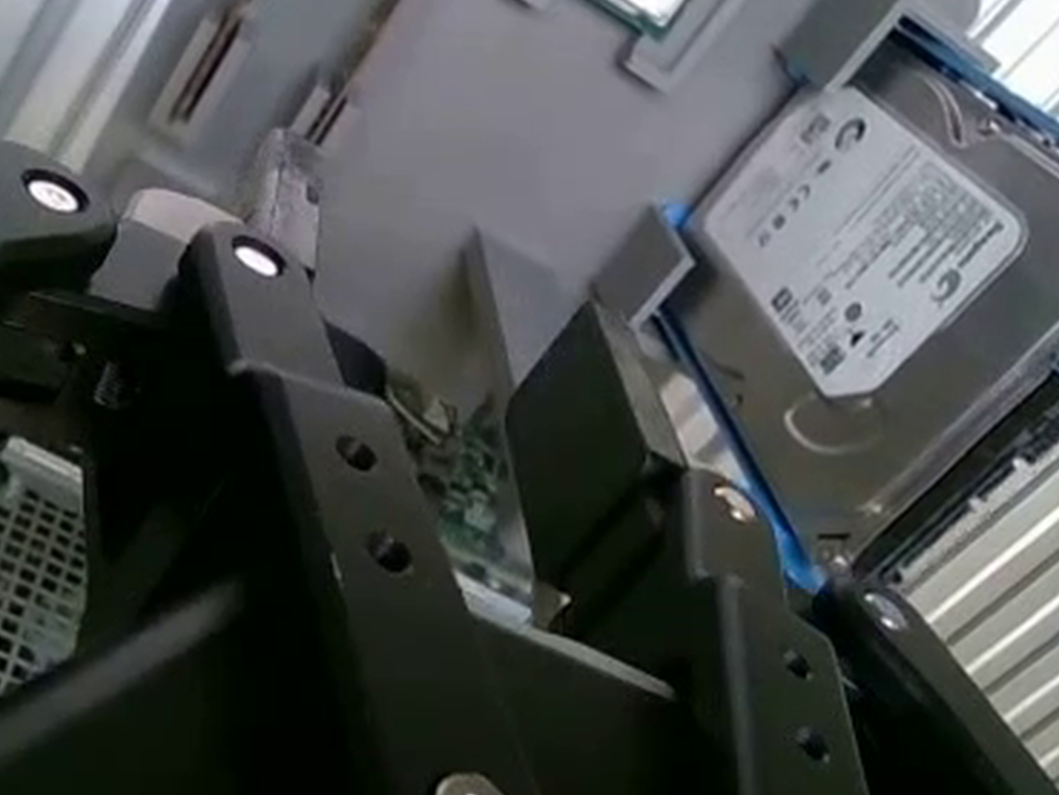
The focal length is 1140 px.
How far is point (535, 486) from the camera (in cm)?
13.8
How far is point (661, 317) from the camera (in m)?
0.35
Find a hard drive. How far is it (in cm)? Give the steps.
Position in the image: (914, 253)
Edge pixels: (752, 459), (1050, 133)
Size in pixels = √((1050 - 752)² + (459 - 133)²) = 442 px
True size ≈ 10.1 cm
Distance from the camera = focal length × true size / size in pixels = 1140 × 10.1 / 442 = 26.0 cm
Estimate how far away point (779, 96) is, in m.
0.35
